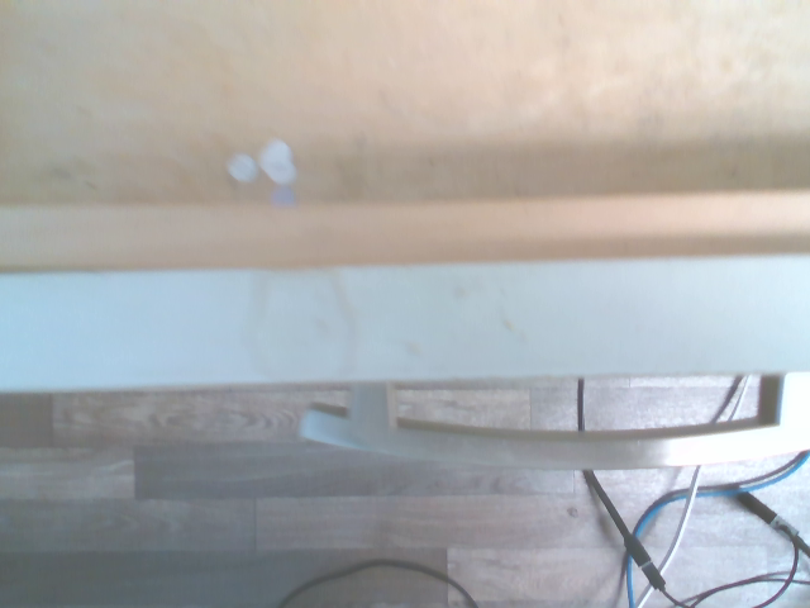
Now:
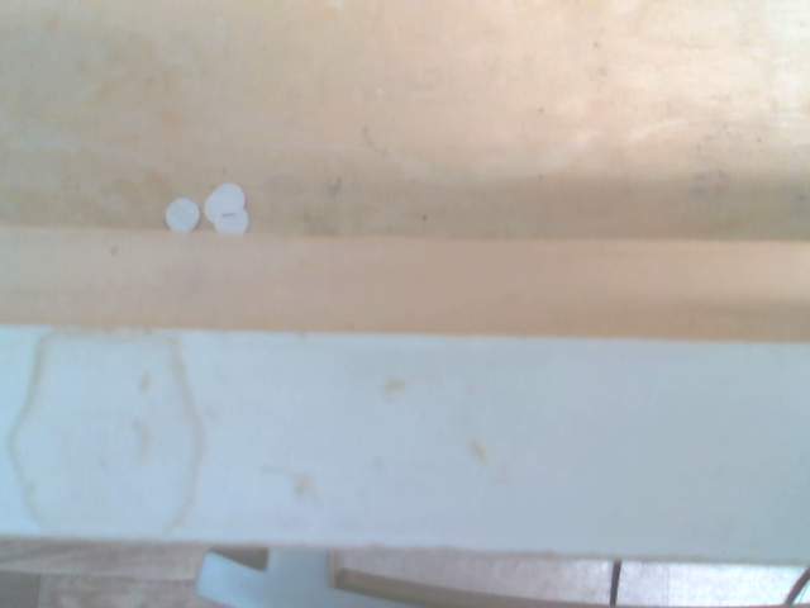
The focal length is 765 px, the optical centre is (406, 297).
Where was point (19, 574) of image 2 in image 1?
[36, 396]
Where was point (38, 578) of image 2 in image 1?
[55, 398]
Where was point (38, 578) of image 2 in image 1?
[55, 398]
